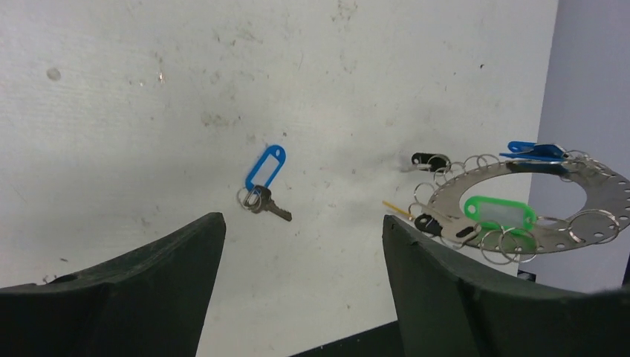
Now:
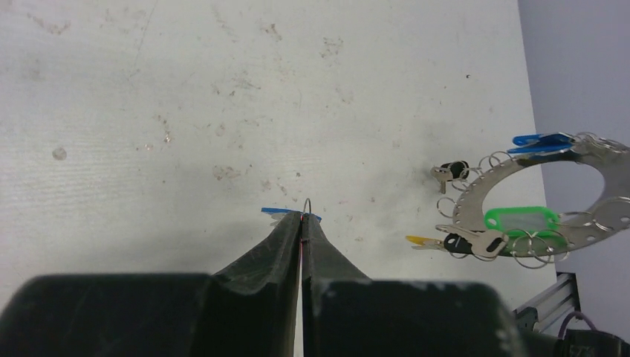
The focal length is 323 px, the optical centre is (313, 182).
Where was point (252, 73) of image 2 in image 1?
[256, 25]
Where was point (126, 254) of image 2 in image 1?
[108, 179]
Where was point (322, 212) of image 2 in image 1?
[301, 174]
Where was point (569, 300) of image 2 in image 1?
hidden
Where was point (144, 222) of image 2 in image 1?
[128, 152]
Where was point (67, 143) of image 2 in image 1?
[62, 64]
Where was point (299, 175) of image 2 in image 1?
[285, 135]
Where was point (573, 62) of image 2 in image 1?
[597, 72]
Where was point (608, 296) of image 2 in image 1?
hidden
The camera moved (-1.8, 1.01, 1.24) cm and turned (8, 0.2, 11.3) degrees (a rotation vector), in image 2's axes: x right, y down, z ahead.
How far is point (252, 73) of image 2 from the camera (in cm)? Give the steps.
Same point in image 1: (256, 25)
Lens distortion: small
Without the rotation = (256, 25) rotated by (-8, -0.2, -11.3) degrees = (234, 90)
Shift in x = 234 - 252 = -18 px
Pixels from centre = 234 - 313 = -79 px
Depth = (focal length * move right - pixels from centre * move ahead) / shift = (323 * (-1.8) - (-79) * 1.24) / (-18) = (-581.4 - (-97.96)) / (-18) = -483.44 / (-18) = 26.9 cm
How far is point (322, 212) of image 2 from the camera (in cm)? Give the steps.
Same point in image 1: (301, 174)
Lens distortion: small
Without the rotation = (301, 174) rotated by (-8, -0.2, -11.3) degrees = (303, 222)
Shift in x = 303 - 322 = -19 px
Pixels from centre = 303 - 313 = -10 px
Depth = (focal length * move right - pixels from centre * move ahead) / shift = (323 * (-1.8) - (-10) * 1.24) / (-19) = (-581.4 - (-12.4)) / (-19) = -569 / (-19) = 29.9 cm
